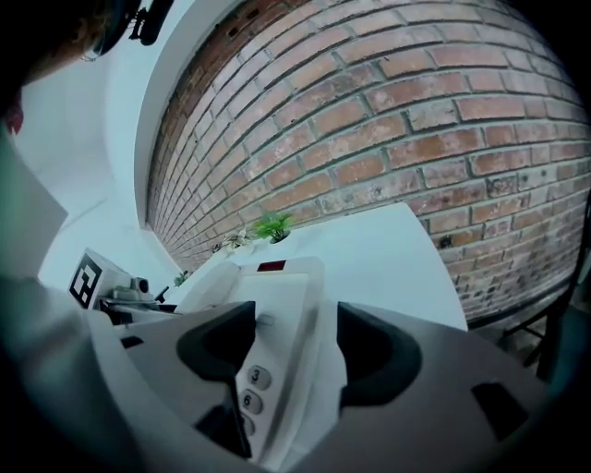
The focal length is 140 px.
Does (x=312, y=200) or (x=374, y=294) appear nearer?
(x=374, y=294)

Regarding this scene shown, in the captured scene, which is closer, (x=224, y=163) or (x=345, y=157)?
(x=345, y=157)

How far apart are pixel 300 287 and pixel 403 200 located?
0.974ft

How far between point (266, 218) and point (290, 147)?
0.177 meters

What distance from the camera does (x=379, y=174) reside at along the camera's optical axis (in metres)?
0.251

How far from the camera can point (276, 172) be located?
0.342 metres

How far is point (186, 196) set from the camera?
58.4cm

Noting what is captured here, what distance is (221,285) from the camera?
0.143 m

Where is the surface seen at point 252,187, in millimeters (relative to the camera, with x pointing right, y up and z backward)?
(-128, 146, -397)

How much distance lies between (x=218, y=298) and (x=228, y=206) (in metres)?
0.428

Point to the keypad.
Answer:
(251,389)

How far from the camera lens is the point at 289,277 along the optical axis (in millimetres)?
121

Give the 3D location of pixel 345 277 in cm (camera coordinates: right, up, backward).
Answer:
(7.0, -5.9, -18.4)

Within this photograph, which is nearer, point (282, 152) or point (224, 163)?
point (282, 152)

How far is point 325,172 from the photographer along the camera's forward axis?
0.295m

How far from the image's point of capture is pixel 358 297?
146 mm

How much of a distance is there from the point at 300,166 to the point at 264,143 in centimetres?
11.3

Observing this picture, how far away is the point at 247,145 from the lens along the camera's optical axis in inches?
12.98
